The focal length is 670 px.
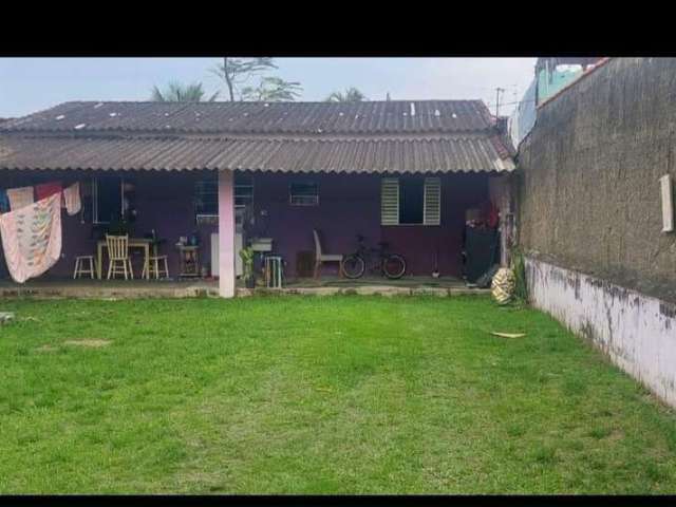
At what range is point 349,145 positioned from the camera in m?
13.2

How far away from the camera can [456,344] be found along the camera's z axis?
7.10 m

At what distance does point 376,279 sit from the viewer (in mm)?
12617

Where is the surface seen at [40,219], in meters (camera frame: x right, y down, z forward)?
(-4.71, -0.54, 10.63)

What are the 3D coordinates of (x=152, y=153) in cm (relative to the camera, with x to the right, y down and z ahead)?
(-334, -180, 1209)

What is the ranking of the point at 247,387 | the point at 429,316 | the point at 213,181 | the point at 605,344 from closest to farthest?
the point at 247,387 → the point at 605,344 → the point at 429,316 → the point at 213,181

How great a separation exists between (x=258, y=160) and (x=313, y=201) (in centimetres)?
193

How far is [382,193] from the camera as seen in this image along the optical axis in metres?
13.1

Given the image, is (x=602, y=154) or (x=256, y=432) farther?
(x=602, y=154)

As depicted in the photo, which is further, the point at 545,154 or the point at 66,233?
the point at 66,233

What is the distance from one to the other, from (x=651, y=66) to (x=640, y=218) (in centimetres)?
122

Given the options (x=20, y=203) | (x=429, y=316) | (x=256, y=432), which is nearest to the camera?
(x=256, y=432)

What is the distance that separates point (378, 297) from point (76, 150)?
6271 mm

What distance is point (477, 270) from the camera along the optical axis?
11773mm

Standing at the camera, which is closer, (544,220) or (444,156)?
(544,220)

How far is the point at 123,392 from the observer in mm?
5246

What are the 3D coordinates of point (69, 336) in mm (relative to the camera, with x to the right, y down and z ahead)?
(-3112, 960, 7773)

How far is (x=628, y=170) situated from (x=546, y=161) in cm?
345

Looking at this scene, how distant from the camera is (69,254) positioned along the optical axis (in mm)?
13172

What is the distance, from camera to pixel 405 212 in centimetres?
1310

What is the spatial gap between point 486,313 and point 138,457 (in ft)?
20.9

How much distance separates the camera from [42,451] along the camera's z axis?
393 centimetres

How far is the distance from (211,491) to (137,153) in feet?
31.8
